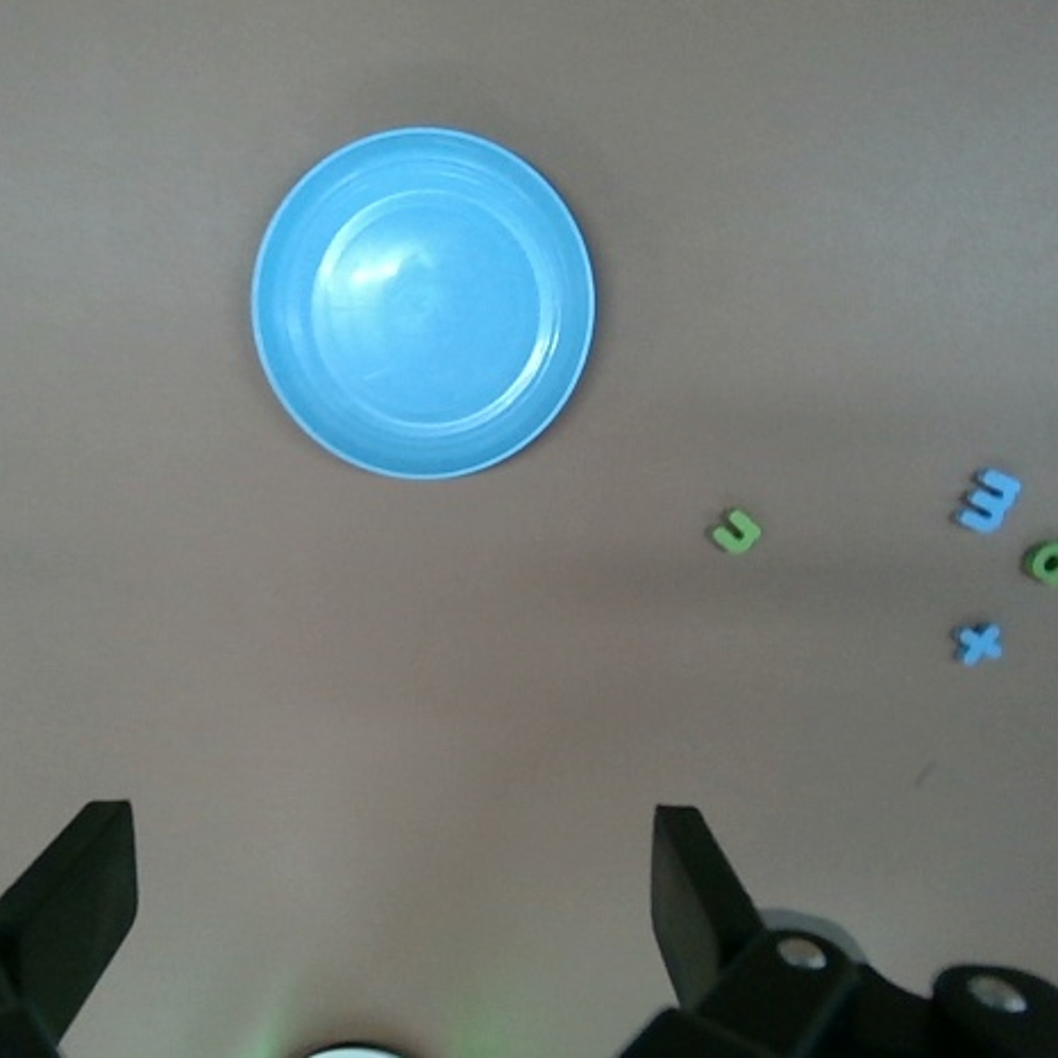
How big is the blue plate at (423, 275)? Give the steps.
Actual size ≈ 19.9 cm
Edge pixels: (423, 128), (423, 477)
Size in pixels = 477 − 128 = 349 px
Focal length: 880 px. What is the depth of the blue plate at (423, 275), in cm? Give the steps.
Depth = focal length × actual size ÷ size in pixels = 880 × 19.9 ÷ 349 = 50.2 cm
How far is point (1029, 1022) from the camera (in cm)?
9.1
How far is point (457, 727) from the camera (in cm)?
59.9
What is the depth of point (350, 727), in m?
0.60
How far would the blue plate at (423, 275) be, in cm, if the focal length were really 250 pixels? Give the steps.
Depth = focal length × actual size ÷ size in pixels = 250 × 19.9 ÷ 349 = 14.3 cm
